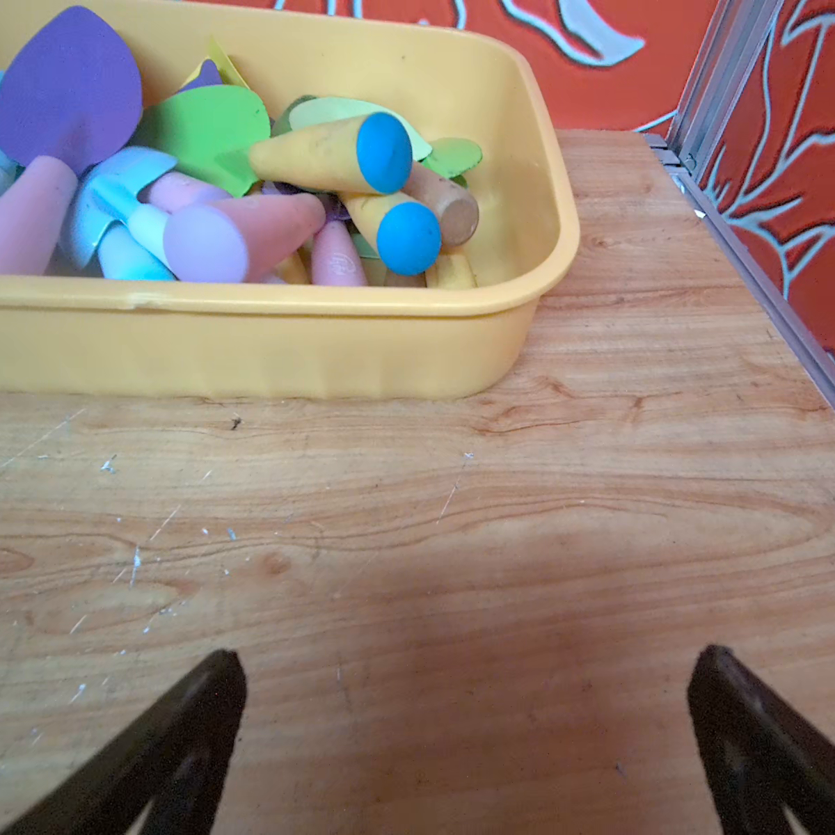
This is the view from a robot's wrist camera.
Query: Would shifting the gripper to the right, as the camera sees it, shrink its sideways misalignment with the purple shovel seen at column 67, row 108?
Result: No
Query: If I pad the canvas so the purple shovel seen at column 67, row 108 ends up centred, which side needs the extra padding, right or left?
Result: Left
